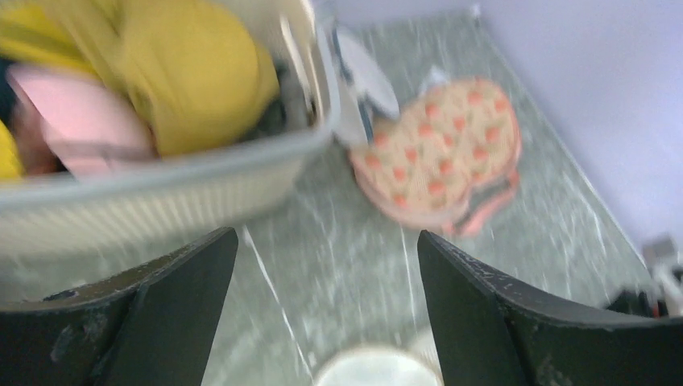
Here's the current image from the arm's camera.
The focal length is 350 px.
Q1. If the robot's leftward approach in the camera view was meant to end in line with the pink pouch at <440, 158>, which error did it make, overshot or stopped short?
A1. overshot

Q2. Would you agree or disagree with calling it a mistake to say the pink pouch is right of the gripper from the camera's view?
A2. disagree

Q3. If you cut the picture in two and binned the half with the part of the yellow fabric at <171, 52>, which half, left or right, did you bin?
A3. left

